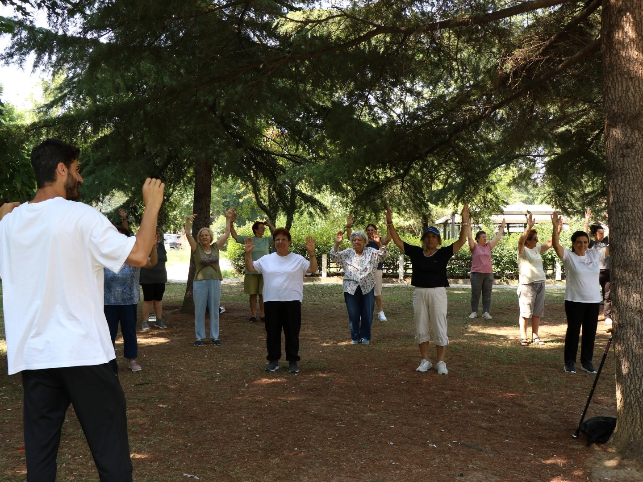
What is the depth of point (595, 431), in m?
4.891
